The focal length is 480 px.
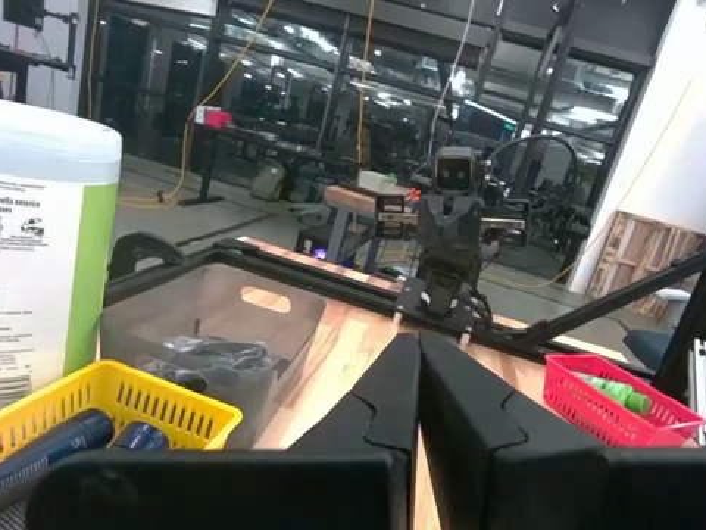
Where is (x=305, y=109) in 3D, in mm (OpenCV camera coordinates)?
(-440, -1449, 4484)

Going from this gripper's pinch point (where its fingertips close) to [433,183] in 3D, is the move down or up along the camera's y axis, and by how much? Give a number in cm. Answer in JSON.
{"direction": "up", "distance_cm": 12.1}

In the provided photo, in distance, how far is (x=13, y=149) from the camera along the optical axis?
0.275m

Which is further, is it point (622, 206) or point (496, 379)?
point (622, 206)

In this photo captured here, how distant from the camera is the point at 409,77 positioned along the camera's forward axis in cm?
436.6

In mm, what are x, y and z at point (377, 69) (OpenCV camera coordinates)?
(229, -1799, 4396)

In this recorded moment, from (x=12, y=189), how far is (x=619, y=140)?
4581 mm

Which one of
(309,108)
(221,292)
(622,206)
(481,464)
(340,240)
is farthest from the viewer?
(309,108)

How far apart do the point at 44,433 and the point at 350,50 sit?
15.051 ft

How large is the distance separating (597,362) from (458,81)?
416.2 centimetres

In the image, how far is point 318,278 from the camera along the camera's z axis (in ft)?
2.607

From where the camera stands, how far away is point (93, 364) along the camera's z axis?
0.342m

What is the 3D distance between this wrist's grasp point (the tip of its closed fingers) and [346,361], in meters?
0.473

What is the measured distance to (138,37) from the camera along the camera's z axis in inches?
178.57

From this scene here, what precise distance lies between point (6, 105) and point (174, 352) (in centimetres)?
19.4

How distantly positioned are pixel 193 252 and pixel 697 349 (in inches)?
29.32

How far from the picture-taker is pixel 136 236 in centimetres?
66.6

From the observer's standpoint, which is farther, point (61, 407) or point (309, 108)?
point (309, 108)

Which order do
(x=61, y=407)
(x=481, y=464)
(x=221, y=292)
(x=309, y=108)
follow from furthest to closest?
1. (x=309, y=108)
2. (x=221, y=292)
3. (x=61, y=407)
4. (x=481, y=464)

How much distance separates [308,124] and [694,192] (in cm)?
341.2

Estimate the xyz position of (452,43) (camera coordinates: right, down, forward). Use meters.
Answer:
(0.899, -1.999, 4.259)

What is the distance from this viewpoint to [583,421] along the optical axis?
0.536 meters

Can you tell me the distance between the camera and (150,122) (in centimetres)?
465.8

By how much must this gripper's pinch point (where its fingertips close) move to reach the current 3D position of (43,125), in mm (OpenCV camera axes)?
(-196, -101, 176)

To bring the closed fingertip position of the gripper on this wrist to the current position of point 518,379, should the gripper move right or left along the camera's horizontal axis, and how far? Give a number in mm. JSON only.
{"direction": "right", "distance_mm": 210}

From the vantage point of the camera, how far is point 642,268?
13.513 feet

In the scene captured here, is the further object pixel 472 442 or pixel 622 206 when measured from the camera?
pixel 622 206
